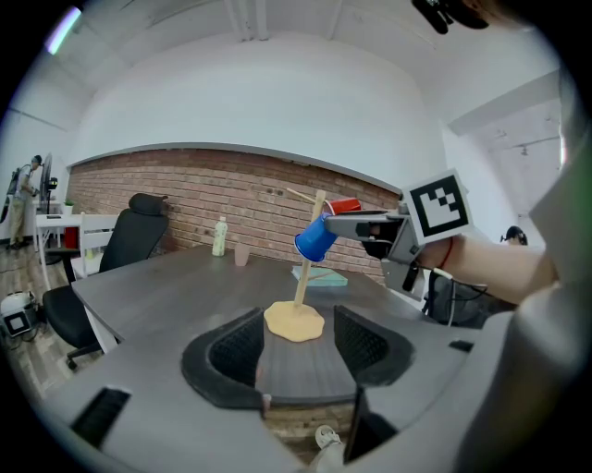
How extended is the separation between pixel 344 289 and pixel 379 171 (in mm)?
788

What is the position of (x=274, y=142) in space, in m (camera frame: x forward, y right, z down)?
(0.743, -0.138, -0.570)

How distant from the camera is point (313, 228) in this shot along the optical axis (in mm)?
239

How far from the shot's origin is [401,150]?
2.636ft

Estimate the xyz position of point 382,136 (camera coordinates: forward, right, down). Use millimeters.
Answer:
(784, 616, -728)

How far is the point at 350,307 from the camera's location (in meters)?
0.46

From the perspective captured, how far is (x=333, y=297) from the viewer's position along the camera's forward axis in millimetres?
519

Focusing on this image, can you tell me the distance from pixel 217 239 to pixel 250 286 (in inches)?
15.33

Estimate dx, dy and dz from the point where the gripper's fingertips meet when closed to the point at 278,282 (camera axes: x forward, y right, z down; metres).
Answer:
(0.473, -0.087, 0.145)

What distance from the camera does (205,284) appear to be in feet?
1.36

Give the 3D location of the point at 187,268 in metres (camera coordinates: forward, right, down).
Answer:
(0.477, -0.449, 0.130)

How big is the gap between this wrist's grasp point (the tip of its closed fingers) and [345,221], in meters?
0.12

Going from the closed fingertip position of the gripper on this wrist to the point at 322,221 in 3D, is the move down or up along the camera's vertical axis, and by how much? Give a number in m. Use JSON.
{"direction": "up", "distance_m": 0.079}

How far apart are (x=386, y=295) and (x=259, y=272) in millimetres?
656

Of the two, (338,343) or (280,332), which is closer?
(338,343)

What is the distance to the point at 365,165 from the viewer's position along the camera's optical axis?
31.30 inches

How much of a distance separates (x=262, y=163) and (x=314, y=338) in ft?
3.25

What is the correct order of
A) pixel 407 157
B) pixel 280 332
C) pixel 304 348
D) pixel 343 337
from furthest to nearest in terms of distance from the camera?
pixel 407 157 > pixel 280 332 > pixel 304 348 > pixel 343 337

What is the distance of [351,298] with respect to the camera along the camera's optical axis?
0.54 meters

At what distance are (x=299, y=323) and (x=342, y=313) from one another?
0.960 feet

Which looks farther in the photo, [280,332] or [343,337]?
[280,332]

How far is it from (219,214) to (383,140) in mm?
1277

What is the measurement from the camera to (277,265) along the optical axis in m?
0.80

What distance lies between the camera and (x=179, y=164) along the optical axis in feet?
2.70

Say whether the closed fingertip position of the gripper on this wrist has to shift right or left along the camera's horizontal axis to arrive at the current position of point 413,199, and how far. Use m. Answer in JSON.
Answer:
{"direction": "right", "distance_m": 0.112}

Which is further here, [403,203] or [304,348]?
[304,348]

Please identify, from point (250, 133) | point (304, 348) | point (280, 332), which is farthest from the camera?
point (250, 133)
